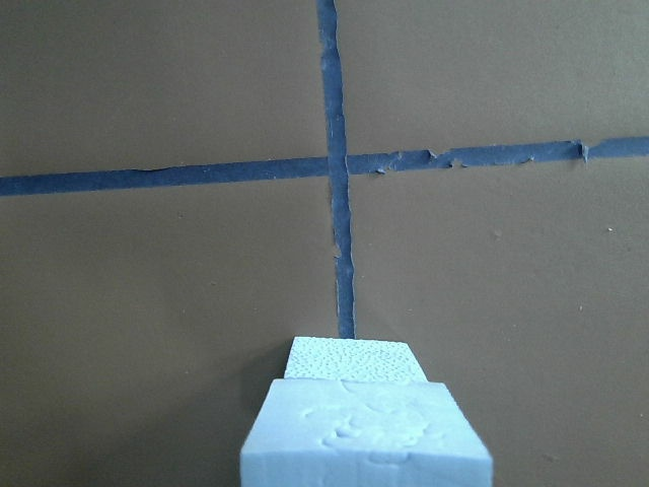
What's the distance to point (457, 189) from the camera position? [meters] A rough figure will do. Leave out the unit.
0.24
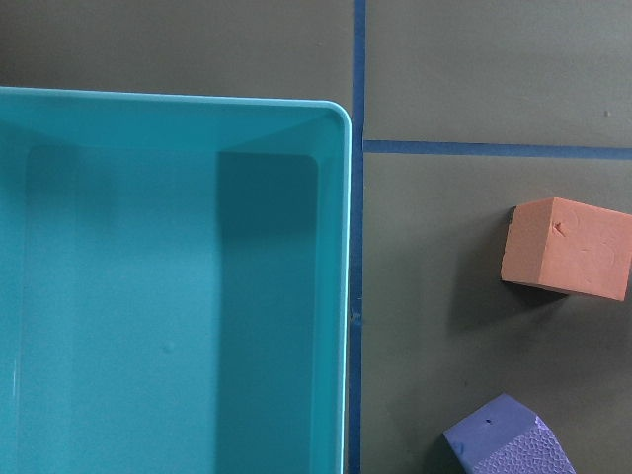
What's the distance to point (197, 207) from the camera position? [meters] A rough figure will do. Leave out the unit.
0.36
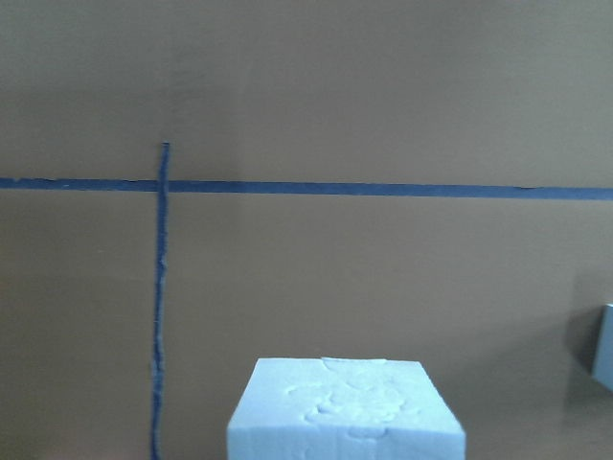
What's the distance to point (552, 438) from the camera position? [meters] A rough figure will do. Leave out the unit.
0.37
